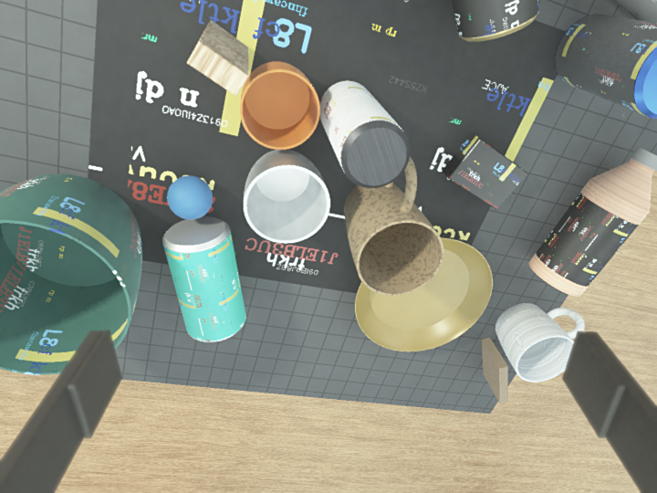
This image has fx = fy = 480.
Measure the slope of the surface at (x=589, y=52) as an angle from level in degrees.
90
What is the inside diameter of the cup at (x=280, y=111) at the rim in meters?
0.065
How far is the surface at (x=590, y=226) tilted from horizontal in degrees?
51
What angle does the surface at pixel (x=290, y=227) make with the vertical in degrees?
3
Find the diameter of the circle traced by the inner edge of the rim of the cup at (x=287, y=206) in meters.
0.073
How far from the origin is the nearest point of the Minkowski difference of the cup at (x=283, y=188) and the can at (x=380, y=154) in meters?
0.027
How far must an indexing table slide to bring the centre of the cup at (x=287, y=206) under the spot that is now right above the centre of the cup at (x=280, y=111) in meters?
0.079
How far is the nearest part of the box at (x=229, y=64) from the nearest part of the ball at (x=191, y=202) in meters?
0.112
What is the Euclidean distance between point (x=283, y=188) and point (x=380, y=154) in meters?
0.164
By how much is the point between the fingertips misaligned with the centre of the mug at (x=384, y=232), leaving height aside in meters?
0.190
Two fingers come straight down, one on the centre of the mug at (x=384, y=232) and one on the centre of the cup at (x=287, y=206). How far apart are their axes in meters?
0.109
